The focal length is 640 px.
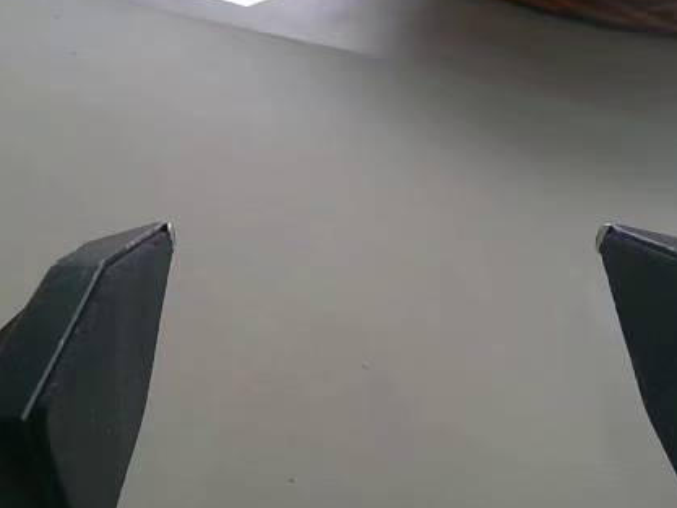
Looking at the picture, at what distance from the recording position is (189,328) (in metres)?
0.102

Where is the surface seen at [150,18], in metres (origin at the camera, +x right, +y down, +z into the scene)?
(-0.073, -0.091, 0.241)

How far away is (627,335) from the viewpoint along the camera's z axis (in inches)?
3.54

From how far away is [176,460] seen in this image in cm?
8.2

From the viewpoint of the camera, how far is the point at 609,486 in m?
0.082

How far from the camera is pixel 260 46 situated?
9.09 inches

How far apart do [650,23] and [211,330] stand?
248mm

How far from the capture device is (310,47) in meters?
0.233

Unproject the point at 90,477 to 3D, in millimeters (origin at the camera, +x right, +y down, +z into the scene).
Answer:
(-26, 24, 68)

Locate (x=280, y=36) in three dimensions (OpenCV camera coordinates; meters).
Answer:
(-0.022, -0.083, 0.239)

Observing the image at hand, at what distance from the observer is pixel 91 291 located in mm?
70

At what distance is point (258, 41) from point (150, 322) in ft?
0.566

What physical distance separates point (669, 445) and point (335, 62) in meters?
0.179

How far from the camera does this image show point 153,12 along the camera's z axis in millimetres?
248

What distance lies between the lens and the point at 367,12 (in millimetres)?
261
